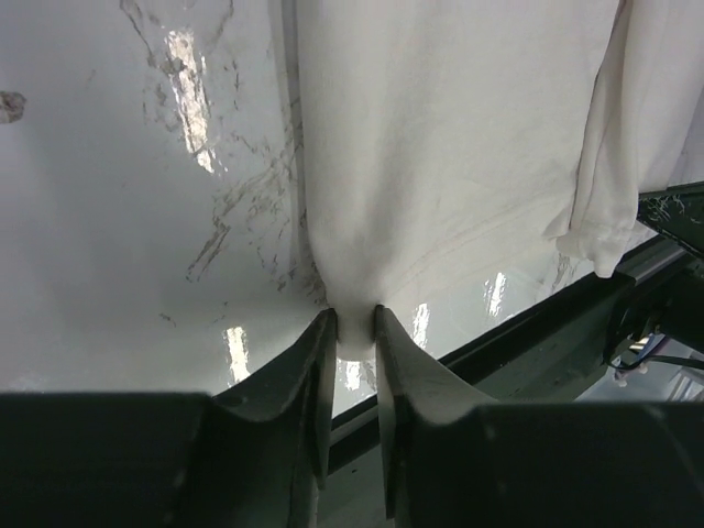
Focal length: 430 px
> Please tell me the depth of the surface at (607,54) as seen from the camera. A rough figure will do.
Depth: 18cm.
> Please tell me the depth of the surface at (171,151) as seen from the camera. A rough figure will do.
Depth: 10cm.
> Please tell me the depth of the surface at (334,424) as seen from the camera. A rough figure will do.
Depth: 19cm.
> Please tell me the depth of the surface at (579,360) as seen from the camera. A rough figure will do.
Depth: 35cm.
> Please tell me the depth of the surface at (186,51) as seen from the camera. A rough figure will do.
Depth: 10cm.
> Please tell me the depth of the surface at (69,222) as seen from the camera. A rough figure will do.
Depth: 10cm.
